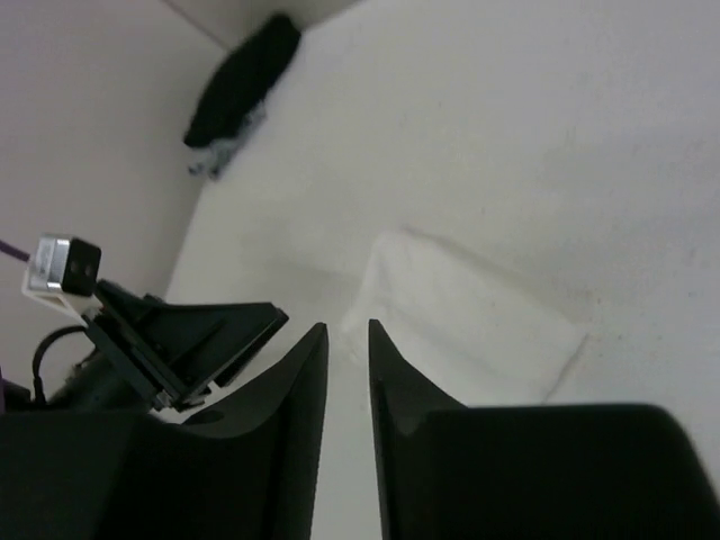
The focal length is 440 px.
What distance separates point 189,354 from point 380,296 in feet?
0.532

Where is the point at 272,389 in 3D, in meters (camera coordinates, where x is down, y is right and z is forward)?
(0.024, -0.018, 0.090)

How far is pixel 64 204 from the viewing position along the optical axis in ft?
2.117

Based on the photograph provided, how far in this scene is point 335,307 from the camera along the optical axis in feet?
1.355

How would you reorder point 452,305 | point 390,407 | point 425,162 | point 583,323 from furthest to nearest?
point 425,162 > point 452,305 > point 583,323 > point 390,407

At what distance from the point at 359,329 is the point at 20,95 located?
0.593 m

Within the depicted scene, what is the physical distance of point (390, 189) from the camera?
412 mm

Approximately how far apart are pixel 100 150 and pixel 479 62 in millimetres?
584

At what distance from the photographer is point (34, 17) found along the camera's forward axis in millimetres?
608

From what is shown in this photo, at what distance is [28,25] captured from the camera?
1.983 ft

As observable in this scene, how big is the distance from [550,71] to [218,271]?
0.451 m

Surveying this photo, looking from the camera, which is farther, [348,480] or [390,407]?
[348,480]

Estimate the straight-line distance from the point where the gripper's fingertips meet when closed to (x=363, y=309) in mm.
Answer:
239

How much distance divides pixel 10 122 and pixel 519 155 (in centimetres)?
66.3

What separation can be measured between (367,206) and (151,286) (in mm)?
487

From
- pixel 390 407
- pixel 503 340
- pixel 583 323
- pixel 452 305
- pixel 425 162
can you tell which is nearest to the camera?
pixel 390 407

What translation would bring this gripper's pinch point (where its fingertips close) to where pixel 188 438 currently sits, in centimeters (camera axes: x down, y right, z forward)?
(-0.4, -1.1, -10.8)

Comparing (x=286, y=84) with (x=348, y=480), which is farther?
(x=286, y=84)

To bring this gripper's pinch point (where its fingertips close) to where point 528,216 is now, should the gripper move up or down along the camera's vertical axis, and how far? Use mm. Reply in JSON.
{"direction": "up", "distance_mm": 59}

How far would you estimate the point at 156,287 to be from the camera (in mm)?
749

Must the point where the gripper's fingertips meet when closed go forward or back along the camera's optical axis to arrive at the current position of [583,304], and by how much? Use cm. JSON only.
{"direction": "forward", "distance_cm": 11.6}

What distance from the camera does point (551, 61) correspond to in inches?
13.18

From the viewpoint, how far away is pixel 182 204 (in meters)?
0.772

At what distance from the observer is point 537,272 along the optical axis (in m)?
0.291

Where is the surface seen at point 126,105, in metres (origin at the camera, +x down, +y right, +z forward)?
(-0.270, -0.376, 0.699)

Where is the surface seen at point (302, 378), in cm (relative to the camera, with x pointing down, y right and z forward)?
(2.3, -1.3, 9.6)

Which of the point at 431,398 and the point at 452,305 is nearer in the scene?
the point at 431,398
